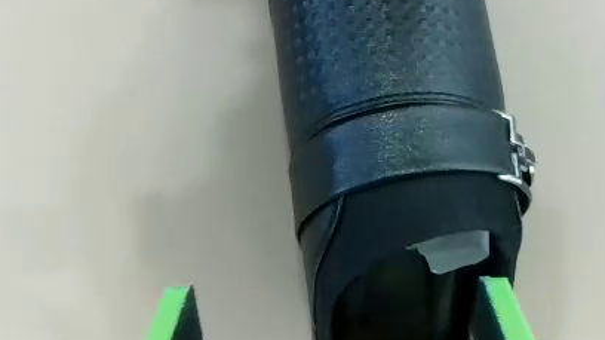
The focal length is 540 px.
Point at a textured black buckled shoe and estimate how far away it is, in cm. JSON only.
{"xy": [411, 162], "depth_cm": 14.8}
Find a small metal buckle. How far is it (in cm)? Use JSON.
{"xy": [524, 158], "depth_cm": 16.6}
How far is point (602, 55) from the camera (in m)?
0.246
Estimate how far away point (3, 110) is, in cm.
20.8
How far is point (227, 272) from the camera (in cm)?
24.0
